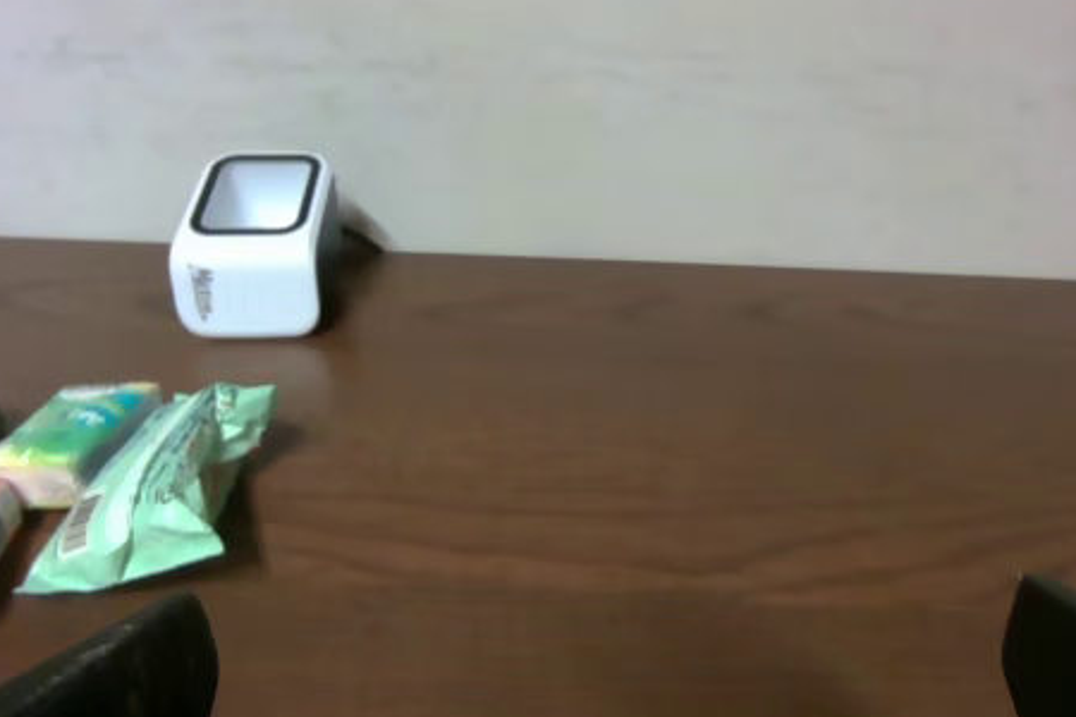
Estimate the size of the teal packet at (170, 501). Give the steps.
True span ≈ 11.0 cm
Opposite edges: (92, 590), (271, 387)
Span in pixels = √((271 − 92)² + (590 − 387)²) = 271 px
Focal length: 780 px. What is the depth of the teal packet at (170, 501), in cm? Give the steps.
Depth = focal length × true span ÷ span in pixels = 780 × 11.0 ÷ 271 = 31.7 cm
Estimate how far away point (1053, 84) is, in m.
0.537
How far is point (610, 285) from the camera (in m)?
0.572
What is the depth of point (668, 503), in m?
0.367
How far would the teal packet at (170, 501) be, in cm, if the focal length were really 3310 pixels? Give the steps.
Depth = focal length × true span ÷ span in pixels = 3310 × 11.0 ÷ 271 = 134.4 cm
